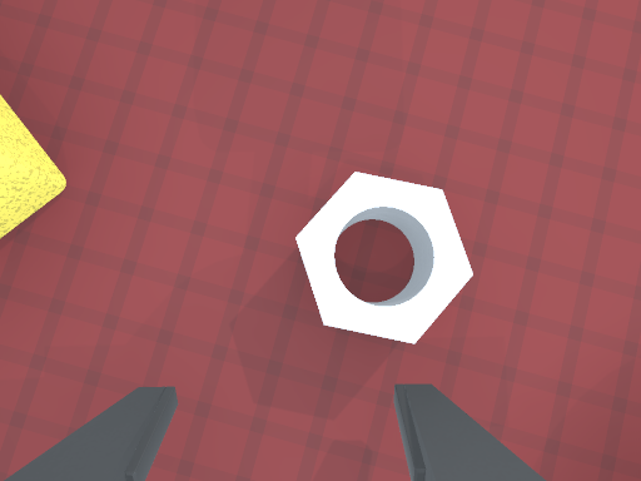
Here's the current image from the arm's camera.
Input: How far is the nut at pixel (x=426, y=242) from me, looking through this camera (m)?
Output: 0.106 m
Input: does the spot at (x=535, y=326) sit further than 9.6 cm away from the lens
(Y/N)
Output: Y
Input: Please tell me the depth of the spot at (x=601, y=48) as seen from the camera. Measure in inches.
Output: 5.1 in
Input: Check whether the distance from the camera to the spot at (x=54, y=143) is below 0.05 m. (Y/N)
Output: N
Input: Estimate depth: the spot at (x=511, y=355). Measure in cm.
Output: 11.9 cm
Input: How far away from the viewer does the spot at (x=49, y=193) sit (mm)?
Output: 117 mm
